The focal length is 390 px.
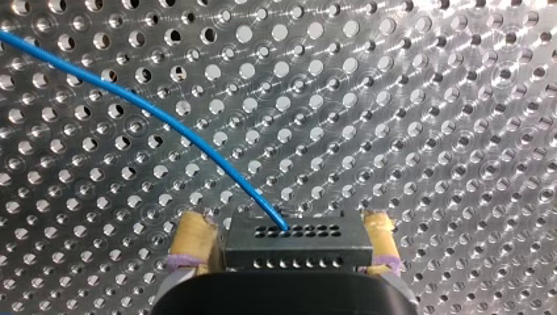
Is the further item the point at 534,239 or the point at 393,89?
the point at 534,239

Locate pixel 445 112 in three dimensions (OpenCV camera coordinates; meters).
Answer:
(0.106, -0.036, 0.253)

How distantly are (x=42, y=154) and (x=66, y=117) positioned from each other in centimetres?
3.1

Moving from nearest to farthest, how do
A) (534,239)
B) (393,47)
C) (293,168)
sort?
(393,47) → (293,168) → (534,239)

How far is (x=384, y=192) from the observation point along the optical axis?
273mm

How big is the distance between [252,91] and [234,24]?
0.040 metres

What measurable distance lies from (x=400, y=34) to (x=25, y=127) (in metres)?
0.233

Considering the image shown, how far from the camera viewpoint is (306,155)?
0.262 m

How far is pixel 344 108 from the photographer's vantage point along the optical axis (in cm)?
25.1

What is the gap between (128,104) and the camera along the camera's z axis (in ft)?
0.798

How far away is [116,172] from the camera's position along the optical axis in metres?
0.258

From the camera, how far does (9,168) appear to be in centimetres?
25.2

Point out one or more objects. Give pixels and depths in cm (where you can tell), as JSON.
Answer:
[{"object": "thin blue cable", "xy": [166, 118]}, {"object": "black connector", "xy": [292, 247], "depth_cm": 10.1}]

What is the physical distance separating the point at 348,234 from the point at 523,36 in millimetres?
207

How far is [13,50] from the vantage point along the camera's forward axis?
22.7cm

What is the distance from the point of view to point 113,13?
225 mm

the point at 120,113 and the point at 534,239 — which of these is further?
the point at 534,239

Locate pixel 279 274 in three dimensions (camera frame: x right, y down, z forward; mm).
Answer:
(0, 23, 84)
